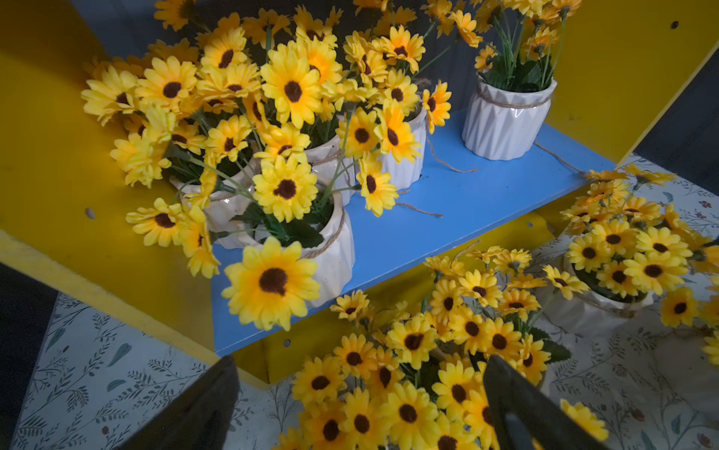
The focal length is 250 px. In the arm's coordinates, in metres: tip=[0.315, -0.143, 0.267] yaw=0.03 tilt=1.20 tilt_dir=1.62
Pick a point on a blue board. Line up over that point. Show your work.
Blue board: at (480, 199)
Spot straight below the gripper: (369, 412)
Gap right in the image ≈ 0.137 m
Gap up in the image ≈ 0.193 m
Image right, in the arm's axes = (cos(yaw), sin(yaw)) = (cos(0.03), sin(0.03)) = (1.000, 0.030)
Image up, in the arm's axes = (-sin(yaw), cos(yaw)) = (-0.030, 1.000)
Move = gap right * image right + gap up * image up = 0.137 * (1.000, 0.030) + 0.193 * (-0.030, 1.000) = (0.131, 0.197) m
Target = tip + move = (0.315, -0.143) + (0.131, 0.197) = (0.446, 0.054) m
Distance to move = sqrt(0.131^2 + 0.197^2) = 0.237 m
Lined up before the move (within 0.02 m)? 0.237 >= 0.02, so no
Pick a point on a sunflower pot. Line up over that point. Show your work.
Sunflower pot: at (505, 116)
Spot straight below the gripper: (369, 412)
Gap right in the image ≈ 0.171 m
Gap up in the image ≈ 0.260 m
Image right, in the arm's axes = (cos(yaw), sin(yaw)) = (cos(0.03), sin(0.03)) = (1.000, 0.030)
Image up, in the arm's axes = (-sin(yaw), cos(yaw)) = (-0.030, 1.000)
Move = gap right * image right + gap up * image up = 0.171 * (1.000, 0.030) + 0.260 * (-0.030, 1.000) = (0.163, 0.265) m
Target = tip + move = (0.315, -0.143) + (0.163, 0.265) = (0.478, 0.122) m
Distance to move = sqrt(0.163^2 + 0.265^2) = 0.311 m
Lined up before the move (within 0.02 m)? 0.311 >= 0.02, so no
